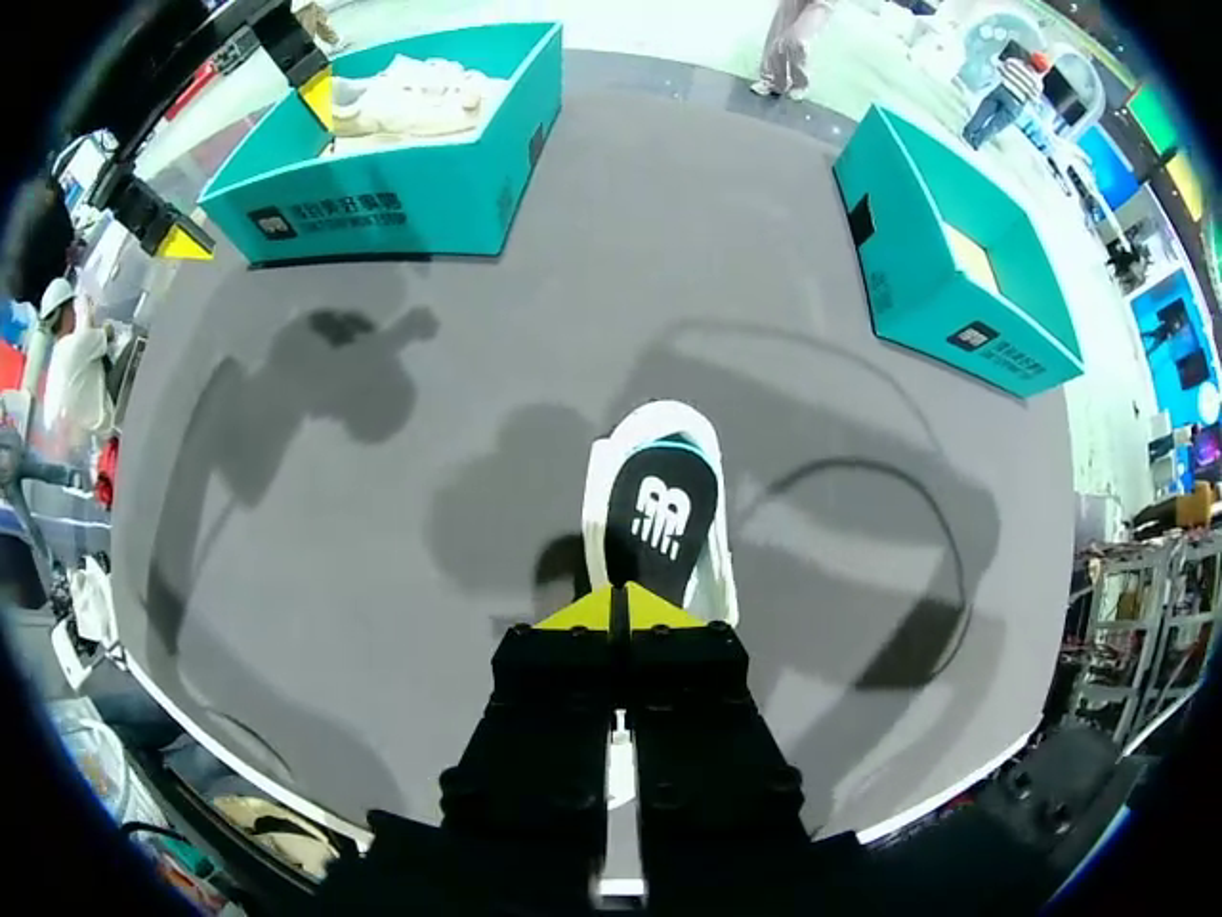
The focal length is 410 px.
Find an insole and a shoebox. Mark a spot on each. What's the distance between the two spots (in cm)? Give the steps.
Insole: at (663, 495), depth ~ 21.6 cm
Shoebox: at (417, 201), depth ~ 26.8 cm
Gap in the image plane ~ 30.2 cm
Depth gap = 26.8 - 21.6 = 5.2 cm
Distance = sqrt(gap in the image plane**2 + depth gap**2) = sqrt(30.2**2 + 5.2**2) = 30.6 cm
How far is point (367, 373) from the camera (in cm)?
31.1
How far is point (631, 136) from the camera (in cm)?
40.3
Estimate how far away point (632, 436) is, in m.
0.221
